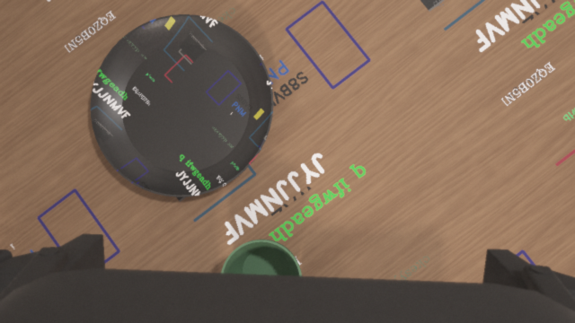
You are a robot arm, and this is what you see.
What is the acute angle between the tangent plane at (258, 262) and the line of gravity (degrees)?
90
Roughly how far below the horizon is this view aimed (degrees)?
85
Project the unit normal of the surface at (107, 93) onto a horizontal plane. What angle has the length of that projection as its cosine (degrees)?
56
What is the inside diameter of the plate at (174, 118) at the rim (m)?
0.163
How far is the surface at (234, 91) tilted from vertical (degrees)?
90
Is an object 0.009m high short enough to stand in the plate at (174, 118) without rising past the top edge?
yep
